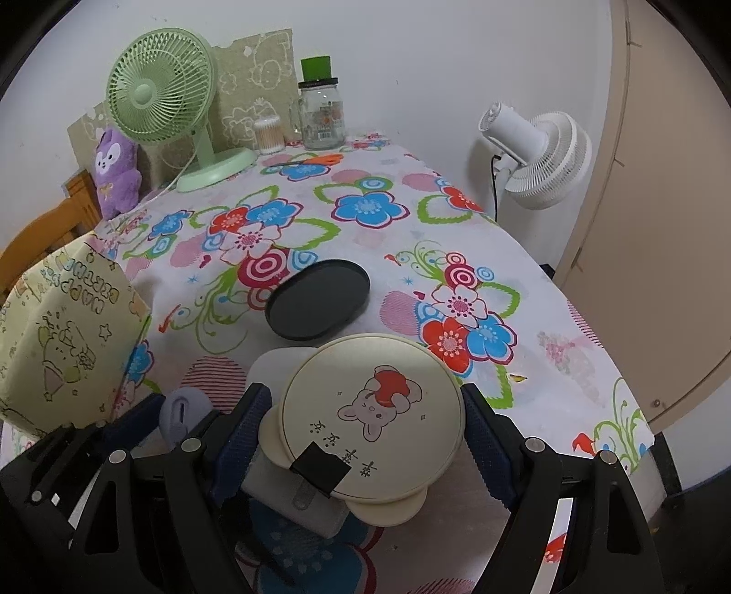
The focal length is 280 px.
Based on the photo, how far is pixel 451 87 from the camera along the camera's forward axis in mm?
500

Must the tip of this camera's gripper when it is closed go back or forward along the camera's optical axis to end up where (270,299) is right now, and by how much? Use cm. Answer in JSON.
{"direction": "forward", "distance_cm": 5.1}

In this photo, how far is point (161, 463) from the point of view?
6.1 centimetres

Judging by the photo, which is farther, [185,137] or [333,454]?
[185,137]

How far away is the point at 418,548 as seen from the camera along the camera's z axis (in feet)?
0.31

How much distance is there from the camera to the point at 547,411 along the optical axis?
0.432ft

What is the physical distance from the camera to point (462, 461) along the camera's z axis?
0.12 meters

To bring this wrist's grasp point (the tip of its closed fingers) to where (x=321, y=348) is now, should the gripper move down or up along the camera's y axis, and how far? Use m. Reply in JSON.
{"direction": "up", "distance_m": 0.021}

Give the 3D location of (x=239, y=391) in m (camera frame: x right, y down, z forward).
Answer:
(-0.075, 0.048, 0.155)

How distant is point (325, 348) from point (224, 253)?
0.19m

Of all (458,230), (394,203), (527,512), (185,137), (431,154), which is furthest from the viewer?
(431,154)

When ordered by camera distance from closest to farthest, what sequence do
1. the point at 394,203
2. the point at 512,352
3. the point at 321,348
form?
the point at 321,348
the point at 512,352
the point at 394,203

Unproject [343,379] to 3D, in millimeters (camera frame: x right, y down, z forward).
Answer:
(-8, 27, 110)

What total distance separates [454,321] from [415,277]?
4.9 centimetres

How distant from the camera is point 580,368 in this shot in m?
0.15

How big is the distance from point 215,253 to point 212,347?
4.71 inches

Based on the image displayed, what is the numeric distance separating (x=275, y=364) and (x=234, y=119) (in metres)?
0.60

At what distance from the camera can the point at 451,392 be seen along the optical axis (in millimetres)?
104

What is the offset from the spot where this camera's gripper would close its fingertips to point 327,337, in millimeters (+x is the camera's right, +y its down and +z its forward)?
(-23, -21, 47)

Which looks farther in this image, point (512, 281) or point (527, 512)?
point (512, 281)

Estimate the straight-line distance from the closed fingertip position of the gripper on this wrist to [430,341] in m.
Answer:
0.06

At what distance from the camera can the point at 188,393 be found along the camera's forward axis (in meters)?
0.13

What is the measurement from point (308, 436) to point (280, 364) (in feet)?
0.20

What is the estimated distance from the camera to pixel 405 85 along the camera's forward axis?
0.49 meters

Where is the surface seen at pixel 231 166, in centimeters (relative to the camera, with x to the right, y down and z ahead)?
(-23.6, -26.3, 41.6)

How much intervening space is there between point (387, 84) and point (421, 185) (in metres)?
0.39

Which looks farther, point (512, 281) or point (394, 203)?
point (394, 203)
